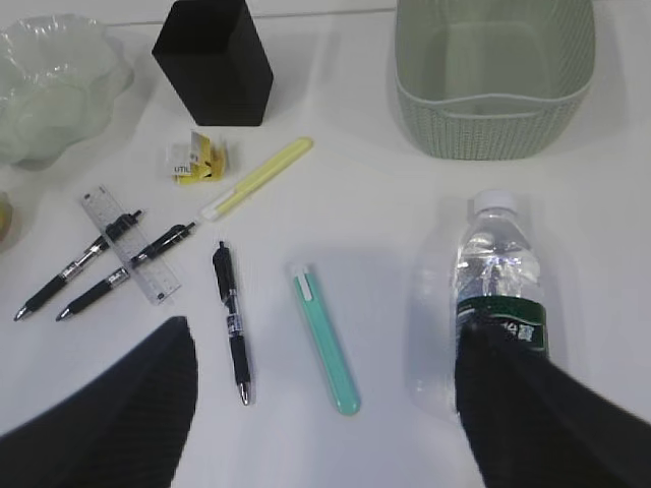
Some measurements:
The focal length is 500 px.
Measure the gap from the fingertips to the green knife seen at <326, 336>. about 27.8cm
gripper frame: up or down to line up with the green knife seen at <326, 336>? down
